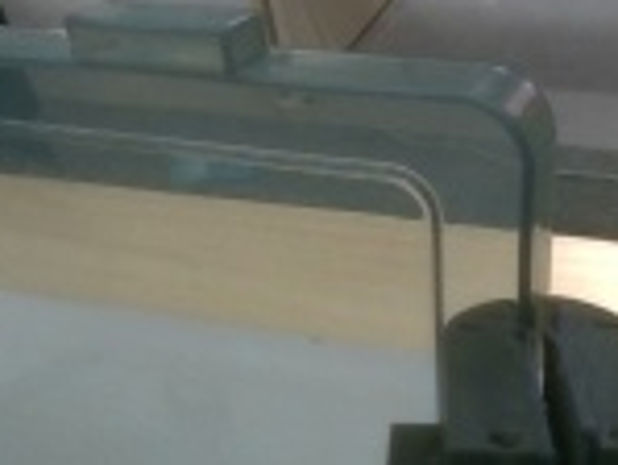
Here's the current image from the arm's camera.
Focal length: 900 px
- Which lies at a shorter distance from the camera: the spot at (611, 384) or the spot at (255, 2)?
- The spot at (611, 384).
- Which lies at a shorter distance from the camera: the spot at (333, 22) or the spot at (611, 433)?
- The spot at (611, 433).
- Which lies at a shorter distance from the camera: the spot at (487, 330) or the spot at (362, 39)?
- The spot at (487, 330).
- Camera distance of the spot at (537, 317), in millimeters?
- 109 millimeters.
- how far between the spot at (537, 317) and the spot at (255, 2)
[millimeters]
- 1677 millimeters.
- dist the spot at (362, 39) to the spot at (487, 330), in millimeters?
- 1996 millimeters.
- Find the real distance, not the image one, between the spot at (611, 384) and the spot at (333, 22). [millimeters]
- 1866 millimeters.
